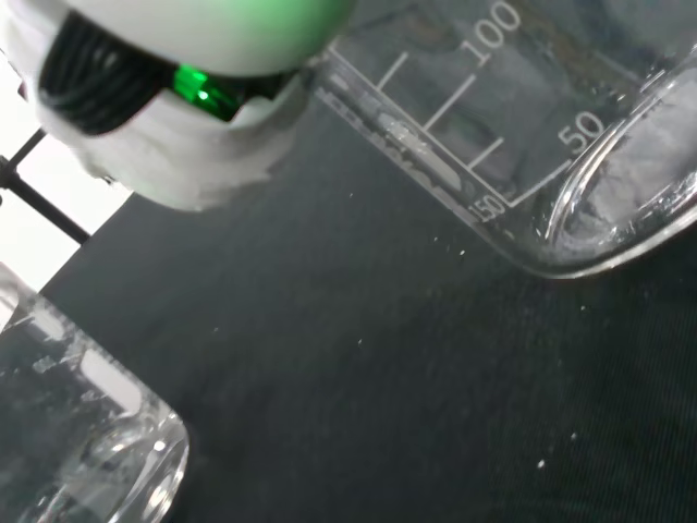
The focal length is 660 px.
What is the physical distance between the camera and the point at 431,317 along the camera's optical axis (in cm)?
17.1

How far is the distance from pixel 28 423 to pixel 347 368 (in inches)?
3.10

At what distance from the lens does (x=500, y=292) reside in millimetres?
161

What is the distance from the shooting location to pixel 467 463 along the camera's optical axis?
12.8cm

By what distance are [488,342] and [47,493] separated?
11.1 cm

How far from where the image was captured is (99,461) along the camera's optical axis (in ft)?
0.562

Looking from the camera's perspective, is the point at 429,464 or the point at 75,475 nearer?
the point at 429,464

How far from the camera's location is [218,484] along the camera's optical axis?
174 millimetres

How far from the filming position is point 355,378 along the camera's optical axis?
17.2cm

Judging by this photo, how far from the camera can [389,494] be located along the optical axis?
13.5cm

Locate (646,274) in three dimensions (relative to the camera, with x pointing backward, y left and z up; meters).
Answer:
(-0.136, -0.060, -0.002)

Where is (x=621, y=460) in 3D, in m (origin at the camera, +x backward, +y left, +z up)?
(-0.109, -0.044, -0.032)

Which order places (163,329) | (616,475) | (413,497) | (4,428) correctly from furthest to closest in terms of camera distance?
(163,329)
(4,428)
(413,497)
(616,475)

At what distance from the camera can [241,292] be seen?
263 mm

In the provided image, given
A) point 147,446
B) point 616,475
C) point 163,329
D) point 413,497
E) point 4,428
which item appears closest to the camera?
point 616,475

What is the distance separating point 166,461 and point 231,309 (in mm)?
79

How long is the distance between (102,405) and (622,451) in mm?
128

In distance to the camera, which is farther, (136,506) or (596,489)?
(136,506)

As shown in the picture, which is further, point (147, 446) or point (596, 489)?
point (147, 446)

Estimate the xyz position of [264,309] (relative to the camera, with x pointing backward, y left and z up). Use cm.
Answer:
(-23.7, 3.1, -1.7)

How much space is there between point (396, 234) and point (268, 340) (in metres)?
0.054

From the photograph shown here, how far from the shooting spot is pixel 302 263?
0.811ft
